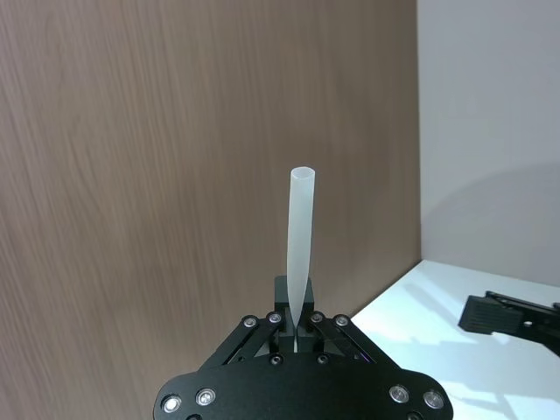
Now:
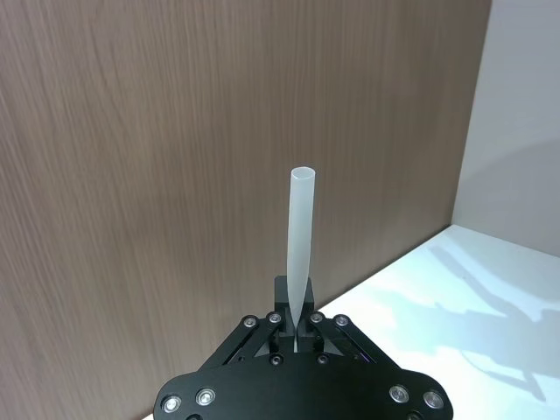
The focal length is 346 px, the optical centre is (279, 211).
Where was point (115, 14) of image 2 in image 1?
[90, 125]
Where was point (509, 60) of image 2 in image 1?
[442, 111]
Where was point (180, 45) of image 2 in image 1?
[146, 141]
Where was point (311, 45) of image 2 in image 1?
[260, 123]
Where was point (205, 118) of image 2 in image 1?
[172, 196]
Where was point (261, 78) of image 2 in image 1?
[219, 156]
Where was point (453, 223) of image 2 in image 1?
[423, 258]
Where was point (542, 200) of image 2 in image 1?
[496, 228]
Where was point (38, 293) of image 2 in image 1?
[27, 372]
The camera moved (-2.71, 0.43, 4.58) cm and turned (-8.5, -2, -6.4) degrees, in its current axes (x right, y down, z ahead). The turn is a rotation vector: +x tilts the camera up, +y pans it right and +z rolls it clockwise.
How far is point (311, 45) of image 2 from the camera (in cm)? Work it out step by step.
In image 1: (260, 123)
Lens distortion: small
Without the rotation = (260, 123) rotated by (8.5, 2, 6.4) degrees = (285, 65)
Disparity in x = 285 - 311 = -26 px
Pixels from centre = 285 - 279 = 6 px
Depth = (focal length × move right - pixels from centre × move ahead) / disparity = (346 × (-2.71) - 6 × 4.58) / (-26) = (-937.66 - 27.48) / (-26) = -965.14 / (-26) = 37.1 cm
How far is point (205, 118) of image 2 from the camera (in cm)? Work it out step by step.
In image 1: (172, 196)
Lens distortion: small
Without the rotation = (172, 196) rotated by (8.5, 2, 6.4) degrees = (188, 133)
Disparity in x = 188 - 205 = -17 px
Pixels from centre = 188 - 279 = -91 px
Depth = (focal length × move right - pixels from centre × move ahead) / disparity = (346 × (-2.71) - (-91) × 4.58) / (-17) = (-937.66 - (-416.78)) / (-17) = -520.88 / (-17) = 30.6 cm
